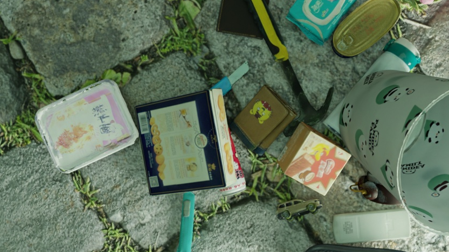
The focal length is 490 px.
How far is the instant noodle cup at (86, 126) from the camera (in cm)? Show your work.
Opposite edges: (44, 143), (127, 105)
True size across the view ≈ 17.8 cm
Size in pixels = √((127 - 44)² + (143 - 105)²) = 91 px
Depth = focal length × true size / size in pixels = 490 × 17.8 / 91 = 95.8 cm
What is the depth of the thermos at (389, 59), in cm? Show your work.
Opposite edges: (328, 128), (412, 44)
True size across the view ≈ 22.9 cm
Size in pixels = √((412 - 328)² + (128 - 44)²) = 119 px
Depth = focal length × true size / size in pixels = 490 × 22.9 / 119 = 94.3 cm
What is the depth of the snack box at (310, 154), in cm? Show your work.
Opposite edges: (287, 142), (338, 175)
True size across the view ≈ 11.5 cm
Size in pixels = √((338 - 287)² + (175 - 142)²) = 61 px
Depth = focal length × true size / size in pixels = 490 × 11.5 / 61 = 92.4 cm
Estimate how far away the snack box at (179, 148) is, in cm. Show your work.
Opposite edges: (177, 96), (194, 191)
True size across the view ≈ 18.2 cm
Size in pixels = √((194 - 177)² + (191 - 96)²) = 97 px
Depth = focal length × true size / size in pixels = 490 × 18.2 / 97 = 91.9 cm
